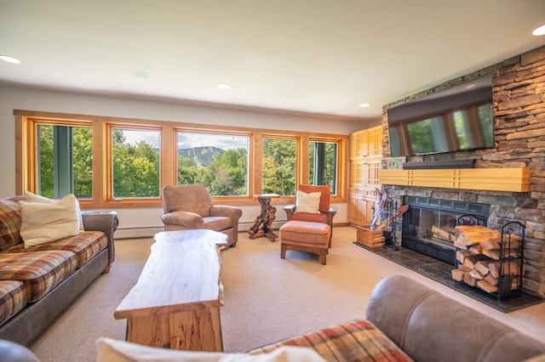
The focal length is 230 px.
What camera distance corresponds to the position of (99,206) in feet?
12.5

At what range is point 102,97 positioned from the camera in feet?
12.2

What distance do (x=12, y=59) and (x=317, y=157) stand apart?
482 centimetres

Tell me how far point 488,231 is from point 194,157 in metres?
4.37

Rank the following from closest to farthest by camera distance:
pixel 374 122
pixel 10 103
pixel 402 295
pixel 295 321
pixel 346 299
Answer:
pixel 402 295 → pixel 295 321 → pixel 346 299 → pixel 10 103 → pixel 374 122

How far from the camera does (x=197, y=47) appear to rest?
88.8 inches

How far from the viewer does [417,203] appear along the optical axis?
3.43m

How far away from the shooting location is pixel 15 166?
11.3 feet

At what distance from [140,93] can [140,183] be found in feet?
5.10

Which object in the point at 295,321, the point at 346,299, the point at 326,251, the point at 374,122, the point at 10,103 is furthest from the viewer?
the point at 374,122

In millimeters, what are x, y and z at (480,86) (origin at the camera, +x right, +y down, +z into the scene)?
(2229, -1016, 2467)

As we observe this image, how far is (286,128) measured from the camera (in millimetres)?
4746

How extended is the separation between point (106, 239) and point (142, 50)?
2021 millimetres

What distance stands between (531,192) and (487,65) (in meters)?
1.42

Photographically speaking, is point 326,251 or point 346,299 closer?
point 346,299

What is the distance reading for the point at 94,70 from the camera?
9.14 feet

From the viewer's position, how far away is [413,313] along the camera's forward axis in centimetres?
96

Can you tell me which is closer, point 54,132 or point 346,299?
point 346,299

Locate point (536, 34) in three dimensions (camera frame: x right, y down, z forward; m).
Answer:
(2.25, -1.25, 1.96)

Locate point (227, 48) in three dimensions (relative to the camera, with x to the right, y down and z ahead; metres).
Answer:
(-0.44, -1.31, 2.26)

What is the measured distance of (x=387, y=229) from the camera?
3805 millimetres

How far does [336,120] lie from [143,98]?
3780mm
